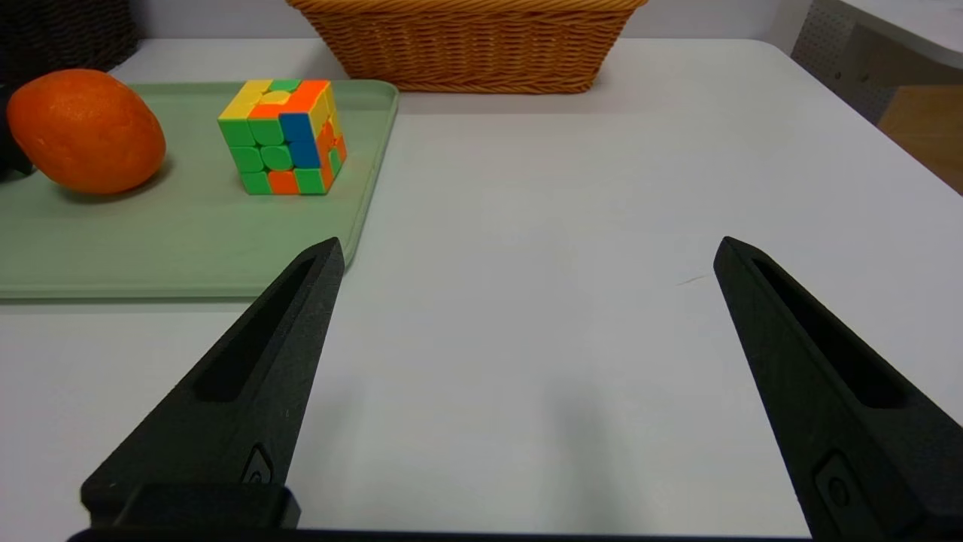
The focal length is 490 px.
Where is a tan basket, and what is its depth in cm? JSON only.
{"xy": [439, 46], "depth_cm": 41.0}
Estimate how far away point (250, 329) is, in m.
0.087
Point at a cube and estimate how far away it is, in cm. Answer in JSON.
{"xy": [279, 125], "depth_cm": 28.9}
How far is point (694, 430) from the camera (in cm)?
20.3
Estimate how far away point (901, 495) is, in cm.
6.1
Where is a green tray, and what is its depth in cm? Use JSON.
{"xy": [185, 238], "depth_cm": 29.4}
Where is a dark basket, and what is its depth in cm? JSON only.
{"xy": [62, 35], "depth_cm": 43.4}
